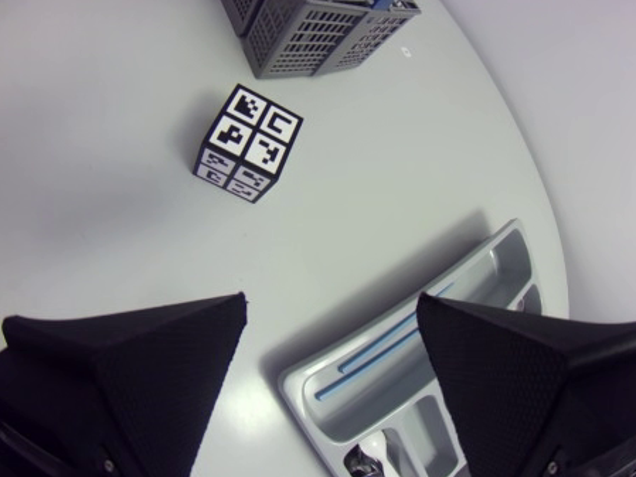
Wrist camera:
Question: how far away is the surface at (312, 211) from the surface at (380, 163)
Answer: 4.2 inches.

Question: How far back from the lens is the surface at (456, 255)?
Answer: 15.0 inches.

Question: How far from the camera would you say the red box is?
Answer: There isn't a red box in this view.

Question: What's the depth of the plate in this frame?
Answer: This image doesn't seem to have a plate in it.

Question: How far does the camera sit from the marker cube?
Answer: 8.5 inches.

